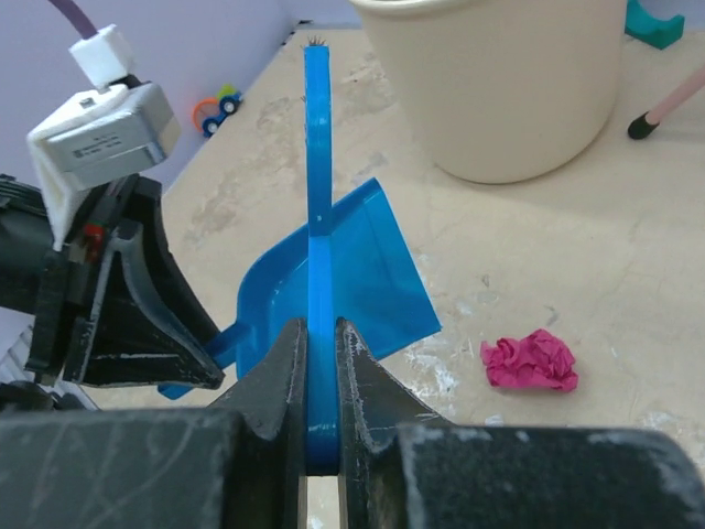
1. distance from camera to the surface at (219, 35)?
The depth is 33.3 inches.
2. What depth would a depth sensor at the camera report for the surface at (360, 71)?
Looks like 29.1 inches.
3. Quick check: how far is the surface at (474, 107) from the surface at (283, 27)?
Looks like 25.9 inches.
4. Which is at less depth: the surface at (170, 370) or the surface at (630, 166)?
Closer: the surface at (170, 370)
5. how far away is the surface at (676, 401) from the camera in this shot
The depth is 14.2 inches.
